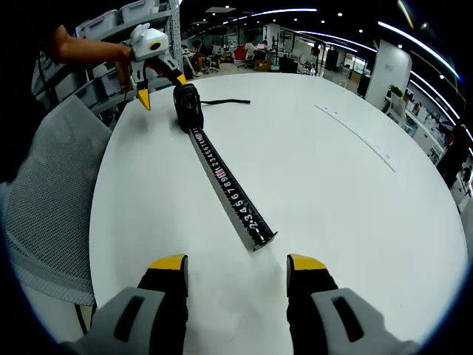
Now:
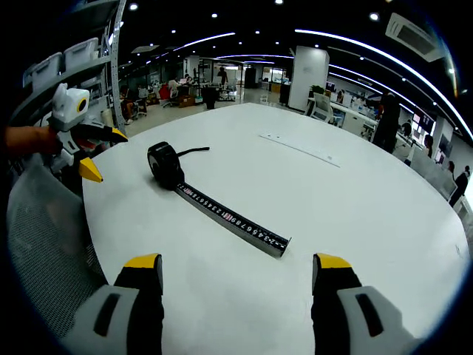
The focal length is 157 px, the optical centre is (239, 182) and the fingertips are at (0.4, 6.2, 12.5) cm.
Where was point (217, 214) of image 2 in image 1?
[211, 167]
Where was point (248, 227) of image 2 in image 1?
[235, 194]
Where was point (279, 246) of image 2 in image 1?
[258, 237]
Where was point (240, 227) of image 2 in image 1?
[226, 191]
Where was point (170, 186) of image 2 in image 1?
[185, 128]
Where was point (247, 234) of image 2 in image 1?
[228, 203]
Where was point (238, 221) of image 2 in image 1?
[228, 182]
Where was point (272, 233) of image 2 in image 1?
[258, 214]
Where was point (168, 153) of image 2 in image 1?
[188, 94]
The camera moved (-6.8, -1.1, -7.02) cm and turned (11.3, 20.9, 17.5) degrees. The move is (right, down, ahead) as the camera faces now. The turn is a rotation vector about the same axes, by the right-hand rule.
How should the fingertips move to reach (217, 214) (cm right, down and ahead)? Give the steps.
In image 1: (211, 167)
Lens distortion: small
Corrected for the turn = (211, 167) rotated by (-11.3, -20.9, -17.5) degrees = (146, 218)
Parallax in x = 146 - 217 = -71 px
Pixels from centre = 146 - 239 = -93 px
Depth = (focal length * move right - pixels from centre * move ahead) / parallax = (157 * (-6.8) - (-93) * (-7.02)) / (-71) = (-1067.6 - 652.86) / (-71) = -1720.46 / (-71) = 24.2 cm
Right of the camera = (x - centre x) * depth / focal length = (217 - 239) * 24.2 / 157 = -3.4 cm
Down from the camera = (y - centre y) * depth / focal length = (214 - 182) * 24.2 / 157 = 4.9 cm
Offset = (right, down, depth) - fingertips = (-3.4, 4.9, 24.2) - (0.4, 6.2, 12.5) = (-3.8, -1.3, 11.7) cm
Between the fingers? no
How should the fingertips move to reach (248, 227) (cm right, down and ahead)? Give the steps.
In image 1: (235, 194)
Lens distortion: small
Corrected for the turn = (235, 194) rotated by (-11.3, -20.9, -17.5) degrees = (183, 238)
Parallax in x = 183 - 248 = -65 px
Pixels from centre = 183 - 239 = -56 px
Depth = (focal length * move right - pixels from centre * move ahead) / parallax = (157 * (-6.8) - (-56) * (-7.02)) / (-65) = (-1067.6 - 393.12) / (-65) = -1460.72 / (-65) = 22.5 cm
Right of the camera ~ 1.4 cm
Down from the camera ~ 6.6 cm
Offset = (right, down, depth) - fingertips = (1.4, 6.6, 22.5) - (0.4, 6.2, 12.5) = (1.0, 0.4, 10.0) cm
Between the fingers? no
